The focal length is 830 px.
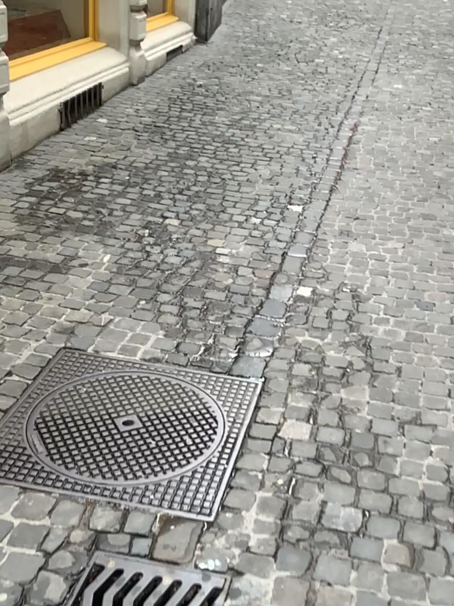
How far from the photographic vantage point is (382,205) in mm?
4893

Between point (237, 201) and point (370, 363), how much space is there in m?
1.79

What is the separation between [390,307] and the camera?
3745mm

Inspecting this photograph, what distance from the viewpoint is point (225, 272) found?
4004mm

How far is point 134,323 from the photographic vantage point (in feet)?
11.5

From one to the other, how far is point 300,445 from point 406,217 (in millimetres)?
2300

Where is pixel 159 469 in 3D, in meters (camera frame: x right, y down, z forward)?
(-0.21, 0.52, 2.67)

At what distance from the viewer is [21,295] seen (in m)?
3.65

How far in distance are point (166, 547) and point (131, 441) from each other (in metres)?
0.51

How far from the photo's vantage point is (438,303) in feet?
12.4

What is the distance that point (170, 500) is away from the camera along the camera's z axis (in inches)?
99.6

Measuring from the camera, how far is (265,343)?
343 centimetres

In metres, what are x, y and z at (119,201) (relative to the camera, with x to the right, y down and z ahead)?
(-0.60, -0.57, 4.70)

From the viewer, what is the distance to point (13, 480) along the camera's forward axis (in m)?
2.57

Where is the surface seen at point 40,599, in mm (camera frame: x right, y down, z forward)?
(-472, 752, 2176)
